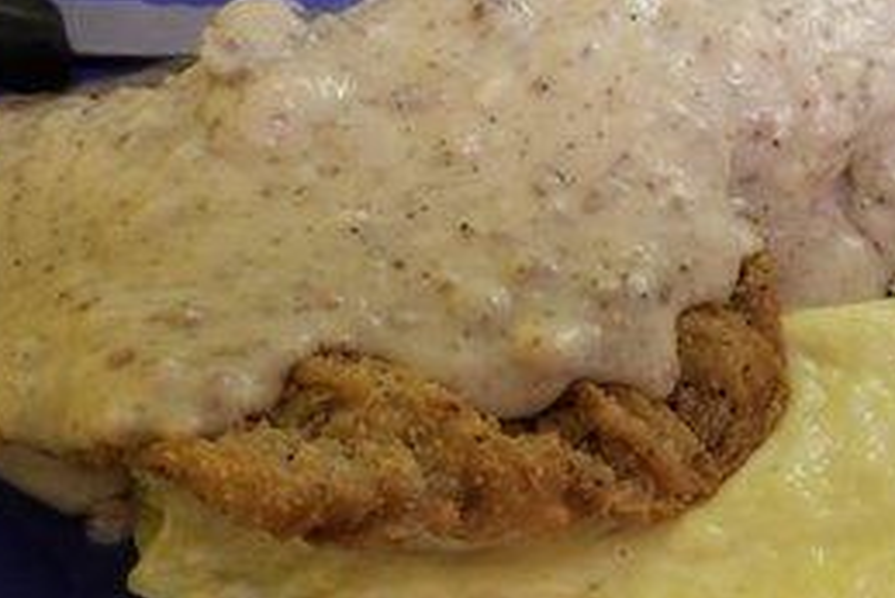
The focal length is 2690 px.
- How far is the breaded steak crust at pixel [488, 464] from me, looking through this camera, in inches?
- Close to 17.4in.
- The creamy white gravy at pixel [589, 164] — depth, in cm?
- It's 46.6cm away.
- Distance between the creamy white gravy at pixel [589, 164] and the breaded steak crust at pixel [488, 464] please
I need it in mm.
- I get 58mm.
